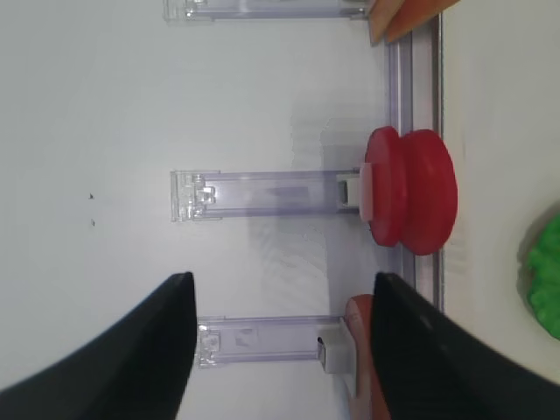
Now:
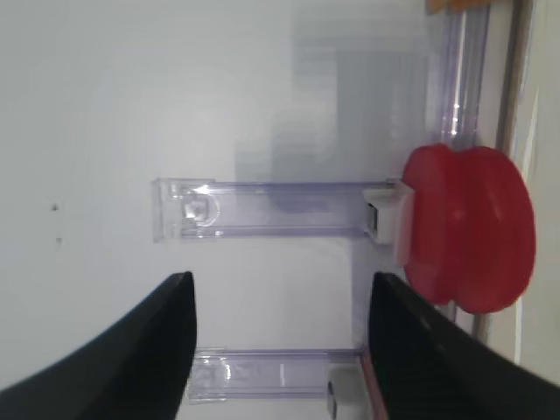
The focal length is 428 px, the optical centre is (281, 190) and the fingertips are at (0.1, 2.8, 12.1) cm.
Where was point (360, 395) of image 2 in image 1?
[346, 341]
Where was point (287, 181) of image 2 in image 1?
[277, 171]
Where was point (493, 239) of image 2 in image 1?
[428, 189]
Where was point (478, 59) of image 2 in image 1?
[411, 76]
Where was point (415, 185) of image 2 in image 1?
[371, 160]
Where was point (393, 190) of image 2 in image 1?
[358, 173]
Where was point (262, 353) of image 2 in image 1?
[259, 319]
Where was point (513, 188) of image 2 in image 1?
[439, 152]
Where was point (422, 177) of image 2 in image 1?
[375, 150]
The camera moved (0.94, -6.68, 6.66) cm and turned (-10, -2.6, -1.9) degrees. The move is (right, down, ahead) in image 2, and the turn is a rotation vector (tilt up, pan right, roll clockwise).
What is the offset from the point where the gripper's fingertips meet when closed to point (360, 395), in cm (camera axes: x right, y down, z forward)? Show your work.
In image 1: (346, 341)
Lens distortion: small
Without the rotation = (346, 341) rotated by (10, 2.6, 1.9) degrees = (359, 264)
Disparity in y = 264 − 395 = -131 px
Pixels from centre = 264 − 190 = 74 px
Depth = (focal length × move down − pixels from centre × move ahead) / disparity = (428 × (-6.68) − 74 × 6.66) / (-131) = (-2859.04 − 492.84) / (-131) = -3351.88 / (-131) = 25.6 cm
Right of the camera ≈ 4.7 cm
Down from the camera ≈ 12.1 cm
From the fingertips = (right, down, depth) − fingertips = (4.7, 12.1, 25.6) − (0.1, 2.8, 12.1) = (4.6, 9.3, 13.5) cm
If I closed now, would that point be between the fingertips? no
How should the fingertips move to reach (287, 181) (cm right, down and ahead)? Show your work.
In image 1: (277, 171)
Lens distortion: small
Without the rotation = (277, 171) rotated by (10, 2.6, 1.9) degrees = (299, 95)
Disparity in y = 95 − 181 = -86 px
Pixels from centre = 95 − 190 = -95 px
Depth = (focal length × move down − pixels from centre × move ahead) / disparity = (428 × (-6.68) − (-95) × 6.66) / (-86) = (-2859.04 − (-632.7)) / (-86) = -2226.34 / (-86) = 25.9 cm
Right of the camera = (x − centre x) × depth / focal length = (287 − 281) × 25.9 / 428 = 0.4 cm
Down from the camera = (y − centre y) × depth / focal length = (181 − 190) × 25.9 / 428 = -0.5 cm
From the fingertips = (right, down, depth) − fingertips = (0.4, -0.5, 25.9) − (0.1, 2.8, 12.1) = (0.3, -3.3, 13.8) cm
If I closed now, would that point be between the fingertips? no
